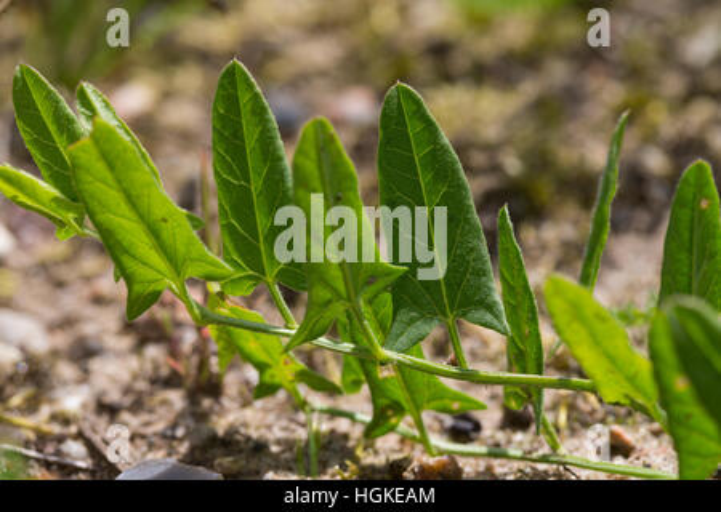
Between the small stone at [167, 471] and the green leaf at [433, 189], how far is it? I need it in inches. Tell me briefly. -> About 2.4 inches.
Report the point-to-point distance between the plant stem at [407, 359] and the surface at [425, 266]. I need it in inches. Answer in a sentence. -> I'd say 0.5 inches.
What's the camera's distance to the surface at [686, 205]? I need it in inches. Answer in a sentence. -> That's 6.7 inches.
